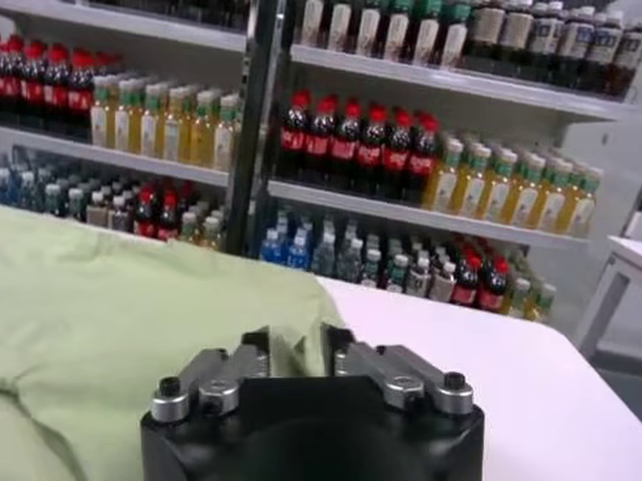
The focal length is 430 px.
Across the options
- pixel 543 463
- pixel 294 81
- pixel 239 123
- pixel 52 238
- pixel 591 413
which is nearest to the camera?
pixel 543 463

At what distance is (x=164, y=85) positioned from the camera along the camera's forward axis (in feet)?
3.968

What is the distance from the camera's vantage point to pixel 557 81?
1.157 metres

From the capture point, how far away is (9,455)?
0.723ft

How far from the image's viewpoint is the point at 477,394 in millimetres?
369

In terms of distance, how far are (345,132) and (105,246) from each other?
82.5 centimetres

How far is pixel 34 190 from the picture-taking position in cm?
123.9

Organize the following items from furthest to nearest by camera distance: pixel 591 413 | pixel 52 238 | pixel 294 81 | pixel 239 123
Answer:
1. pixel 294 81
2. pixel 239 123
3. pixel 52 238
4. pixel 591 413

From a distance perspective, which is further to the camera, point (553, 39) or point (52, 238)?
point (553, 39)

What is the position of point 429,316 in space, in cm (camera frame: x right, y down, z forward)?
(11.6, 8.3, 47.9)

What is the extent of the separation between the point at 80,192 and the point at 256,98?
0.639 metres

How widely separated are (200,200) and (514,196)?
0.927 metres

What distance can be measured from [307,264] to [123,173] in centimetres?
73.6

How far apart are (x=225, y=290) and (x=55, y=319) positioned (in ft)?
0.513

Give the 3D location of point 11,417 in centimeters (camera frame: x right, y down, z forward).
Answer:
(-18.6, 10.6, 24.3)

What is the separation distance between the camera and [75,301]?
36.4cm

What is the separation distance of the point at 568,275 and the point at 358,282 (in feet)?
2.073

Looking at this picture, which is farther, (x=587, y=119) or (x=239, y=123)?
(x=587, y=119)

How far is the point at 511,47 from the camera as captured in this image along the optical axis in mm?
1123

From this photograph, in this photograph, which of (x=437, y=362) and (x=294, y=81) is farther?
(x=294, y=81)

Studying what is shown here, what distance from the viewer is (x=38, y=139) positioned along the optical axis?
116.1 cm

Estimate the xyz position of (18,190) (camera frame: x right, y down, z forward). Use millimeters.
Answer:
(-913, -153, 1236)

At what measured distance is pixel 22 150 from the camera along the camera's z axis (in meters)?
1.459
